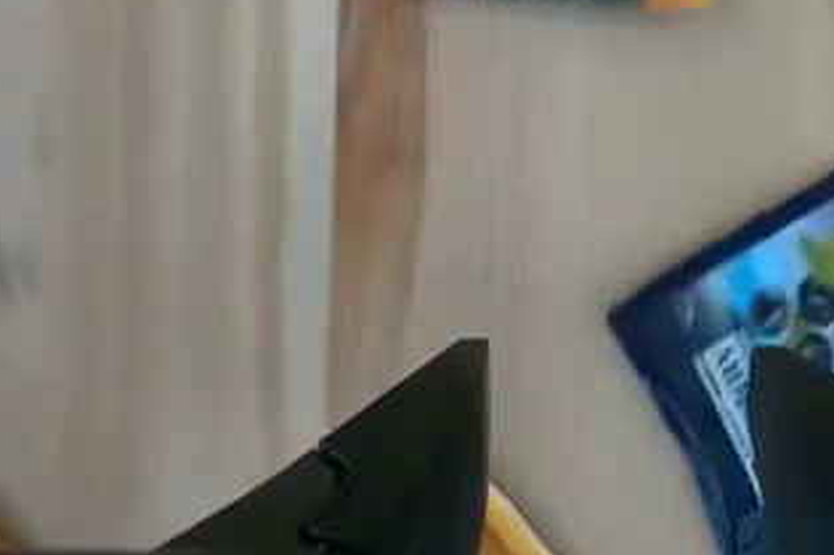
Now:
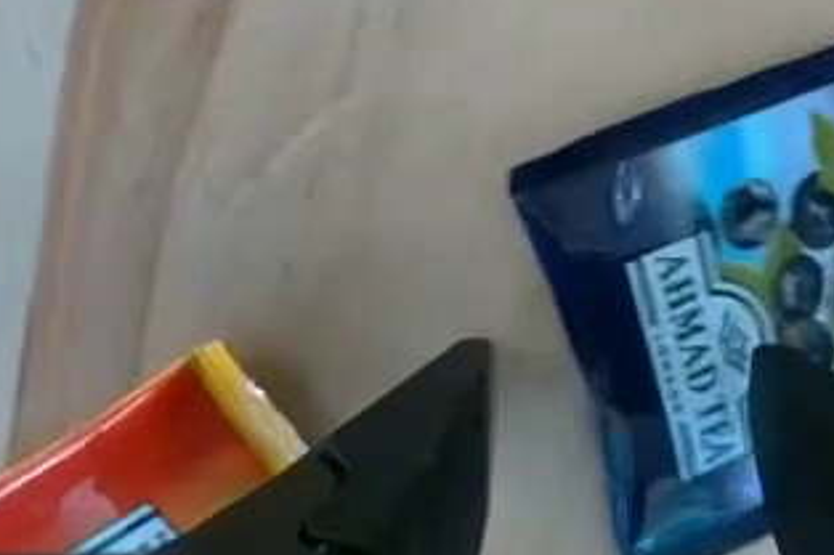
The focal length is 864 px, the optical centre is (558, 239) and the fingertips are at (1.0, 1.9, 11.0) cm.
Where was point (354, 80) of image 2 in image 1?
[498, 275]
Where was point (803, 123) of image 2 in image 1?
[794, 243]
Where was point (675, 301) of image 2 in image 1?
[731, 378]
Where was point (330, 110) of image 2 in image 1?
[487, 296]
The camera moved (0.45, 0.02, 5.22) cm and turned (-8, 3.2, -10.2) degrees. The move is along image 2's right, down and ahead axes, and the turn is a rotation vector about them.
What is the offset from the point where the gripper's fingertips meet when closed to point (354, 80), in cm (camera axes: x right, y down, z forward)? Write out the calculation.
In image 1: (498, 275)
Lens distortion: small
Without the rotation = (498, 275) rotated by (8, -3.2, 10.2) degrees = (454, 139)
Parallax in x = 454 − 354 = 100 px
Pixels from centre = 454 − 558 = -104 px
Depth = (focal length × move right − pixels from centre × move ahead) / parallax = (864 × 0.45 − (-104) × 5.22) / 100 = (388.8 − (-542.88)) / 100 = 931.68 / 100 = 9.3 cm
Right of the camera = (x − centre x) × depth / focal length = (354 − 558) × 9.3 / 864 = -2.2 cm
Down from the camera = (y − centre y) × depth / focal length = (80 − 239) × 9.3 / 864 = -1.7 cm
From the fingertips = (right, down, depth) − fingertips = (-2.2, -1.7, 9.3) − (1.0, 1.9, 11.0) = (-3.2, -3.6, -1.7) cm
Between the fingers? no
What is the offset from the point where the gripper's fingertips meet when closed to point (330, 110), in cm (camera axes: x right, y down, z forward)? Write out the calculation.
In image 1: (487, 296)
Lens distortion: small
Without the rotation = (487, 296) rotated by (8, -3.2, 10.2) degrees = (440, 158)
Parallax in x = 440 − 330 = 110 px
Pixels from centre = 440 − 558 = -118 px
Depth = (focal length × move right − pixels from centre × move ahead) / parallax = (864 × 0.45 − (-118) × 5.22) / 110 = (388.8 − (-615.96)) / 110 = 1004.76 / 110 = 9.1 cm
Right of the camera = (x − centre x) × depth / focal length = (330 − 558) × 9.1 / 864 = -2.4 cm
Down from the camera = (y − centre y) × depth / focal length = (110 − 239) × 9.1 / 864 = -1.4 cm
From the fingertips = (right, down, depth) − fingertips = (-2.4, -1.4, 9.1) − (1.0, 1.9, 11.0) = (-3.4, -3.3, -1.9) cm
Between the fingers? no
